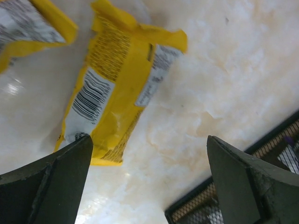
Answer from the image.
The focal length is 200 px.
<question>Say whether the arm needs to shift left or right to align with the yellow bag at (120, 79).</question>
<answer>left</answer>
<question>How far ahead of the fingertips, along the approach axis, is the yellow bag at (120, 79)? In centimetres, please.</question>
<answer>0.6</answer>
